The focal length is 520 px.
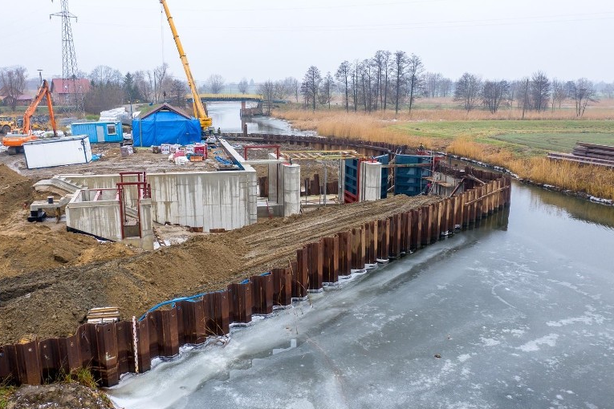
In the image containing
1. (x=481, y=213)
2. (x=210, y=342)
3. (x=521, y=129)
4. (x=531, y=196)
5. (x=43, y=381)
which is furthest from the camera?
(x=521, y=129)

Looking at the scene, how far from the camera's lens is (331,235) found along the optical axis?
18.0 m

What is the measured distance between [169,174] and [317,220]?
6918 millimetres

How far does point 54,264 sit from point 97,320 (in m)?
5.81

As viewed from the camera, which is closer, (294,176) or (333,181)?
(294,176)

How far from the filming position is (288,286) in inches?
543

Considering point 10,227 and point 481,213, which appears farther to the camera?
point 481,213

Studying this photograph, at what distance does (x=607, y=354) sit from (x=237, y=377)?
8367 millimetres

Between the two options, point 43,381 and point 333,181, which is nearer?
point 43,381

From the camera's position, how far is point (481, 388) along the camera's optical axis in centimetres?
1032

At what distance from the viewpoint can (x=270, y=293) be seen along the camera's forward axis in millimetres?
13277

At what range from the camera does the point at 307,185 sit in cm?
3068

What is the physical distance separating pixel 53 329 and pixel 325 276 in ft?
24.7

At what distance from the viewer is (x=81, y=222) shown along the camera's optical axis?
18259mm

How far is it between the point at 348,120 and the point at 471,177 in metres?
33.1

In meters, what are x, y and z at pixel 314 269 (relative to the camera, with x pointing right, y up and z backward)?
(0.21, -1.84, -14.77)

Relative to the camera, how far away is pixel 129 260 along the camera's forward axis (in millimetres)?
14496

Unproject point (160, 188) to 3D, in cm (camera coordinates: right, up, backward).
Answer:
(-642, 72, -2266)

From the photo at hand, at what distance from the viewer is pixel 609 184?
28451 millimetres

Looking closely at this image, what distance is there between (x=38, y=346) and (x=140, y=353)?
6.23 ft

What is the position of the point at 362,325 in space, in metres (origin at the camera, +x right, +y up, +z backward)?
(1.38, -3.02, -12.96)

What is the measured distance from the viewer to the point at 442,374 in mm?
10788

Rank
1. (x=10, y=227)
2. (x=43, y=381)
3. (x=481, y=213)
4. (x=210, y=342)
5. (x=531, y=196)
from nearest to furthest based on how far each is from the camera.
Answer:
1. (x=43, y=381)
2. (x=210, y=342)
3. (x=10, y=227)
4. (x=481, y=213)
5. (x=531, y=196)
